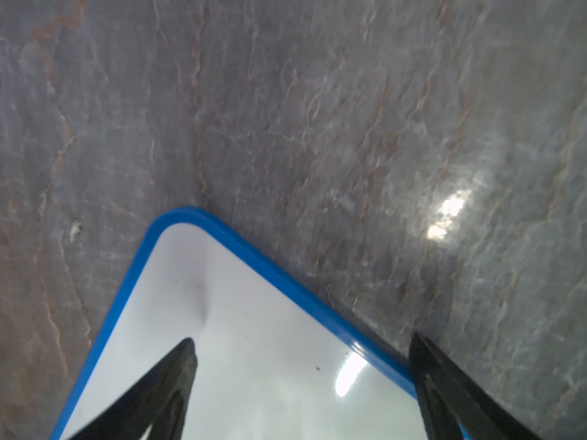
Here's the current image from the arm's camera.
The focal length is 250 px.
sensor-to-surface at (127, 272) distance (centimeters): 11.9
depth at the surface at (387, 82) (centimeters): 7.8
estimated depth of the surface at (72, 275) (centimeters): 13.0
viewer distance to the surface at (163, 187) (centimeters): 10.5
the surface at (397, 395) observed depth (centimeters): 10.1
